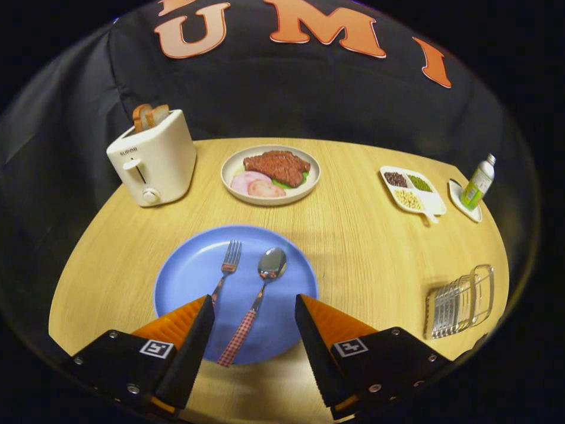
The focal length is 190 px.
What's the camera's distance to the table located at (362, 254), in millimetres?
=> Close to 276 millimetres.
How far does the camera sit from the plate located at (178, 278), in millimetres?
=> It's roughly 228 millimetres from the lens.
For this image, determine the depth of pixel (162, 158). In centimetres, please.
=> Pixel (162, 158) sits about 27.4 centimetres away.
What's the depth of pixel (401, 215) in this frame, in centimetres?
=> Its depth is about 33.4 centimetres.
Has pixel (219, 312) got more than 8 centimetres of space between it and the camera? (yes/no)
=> Yes
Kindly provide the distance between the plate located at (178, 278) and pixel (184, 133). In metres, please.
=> That's roughly 0.344 metres.
